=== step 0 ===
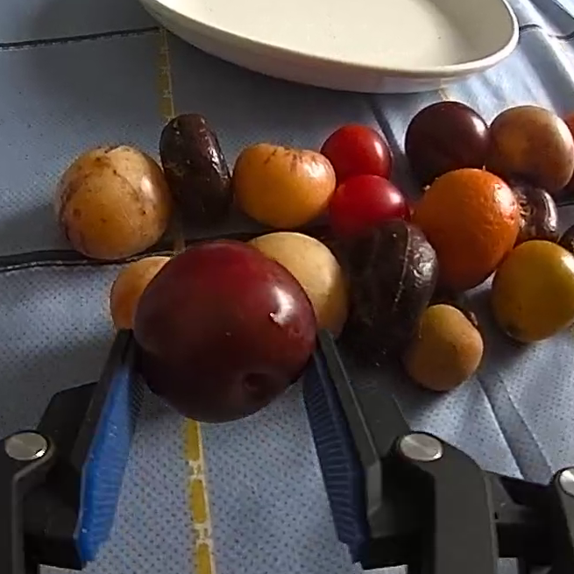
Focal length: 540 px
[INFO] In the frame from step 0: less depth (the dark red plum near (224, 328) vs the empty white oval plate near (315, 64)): The dark red plum.
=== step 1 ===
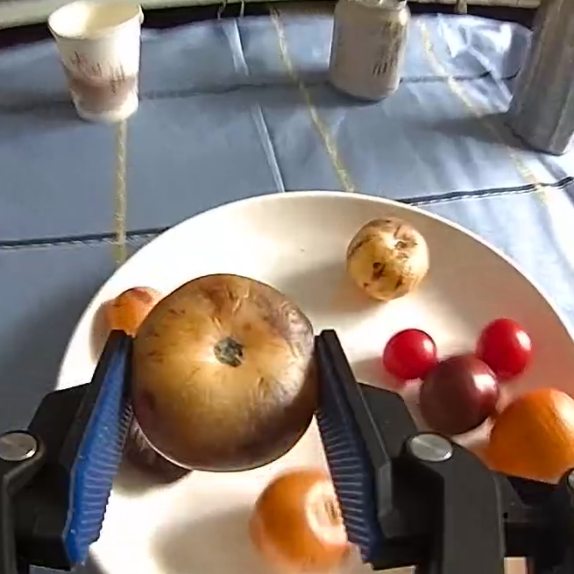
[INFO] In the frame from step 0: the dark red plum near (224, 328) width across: 3.7 centimetres.
